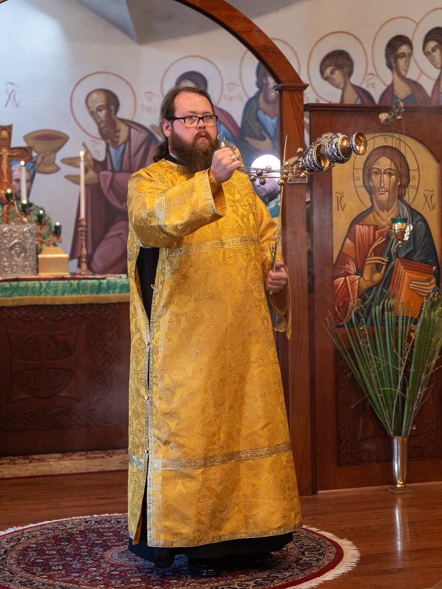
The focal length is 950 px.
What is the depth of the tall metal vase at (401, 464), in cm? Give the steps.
Endpoints: (396, 435), (400, 493)
Physical size ≈ 30.6 cm
Size in pixels = √((400 − 396)² + (493 − 435)²) = 58 px
Depth = focal length × physical size / size in pixels = 950 × 30.6 / 58 = 501.2 cm
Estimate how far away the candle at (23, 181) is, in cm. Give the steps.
Endpoints: (23, 160), (24, 203)
Physical size ≈ 30.6 cm
Size in pixels = √((24 − 23)² + (203 − 160)²) = 43 px
Depth = focal length × physical size / size in pixels = 950 × 30.6 / 43 = 676.0 cm
